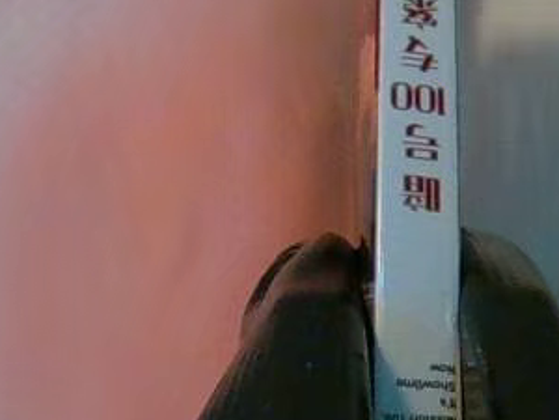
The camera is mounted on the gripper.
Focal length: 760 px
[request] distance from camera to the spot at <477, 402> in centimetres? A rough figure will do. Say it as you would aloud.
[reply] Seven centimetres.
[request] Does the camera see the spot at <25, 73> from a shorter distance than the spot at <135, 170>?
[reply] No.
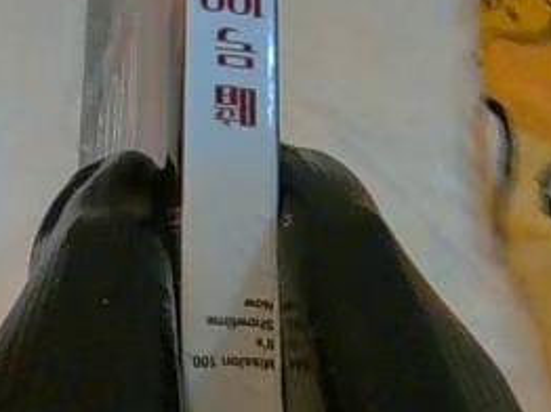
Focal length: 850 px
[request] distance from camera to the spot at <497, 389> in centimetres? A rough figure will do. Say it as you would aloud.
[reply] Seven centimetres.
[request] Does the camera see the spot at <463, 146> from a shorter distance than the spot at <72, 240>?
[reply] No.
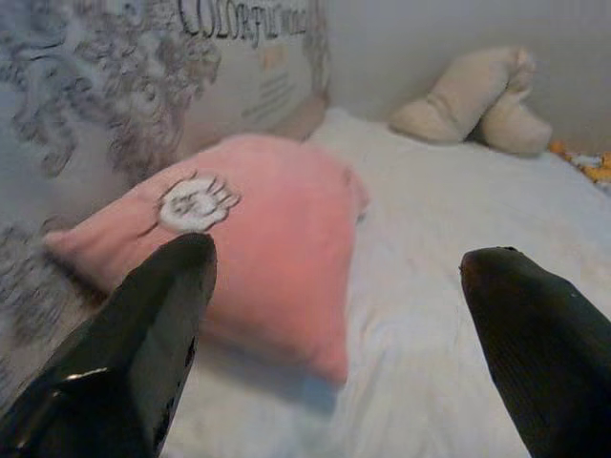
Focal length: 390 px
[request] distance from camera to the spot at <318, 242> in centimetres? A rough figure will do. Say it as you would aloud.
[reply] Thirty-nine centimetres.
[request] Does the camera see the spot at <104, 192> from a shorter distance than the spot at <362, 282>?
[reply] Yes.
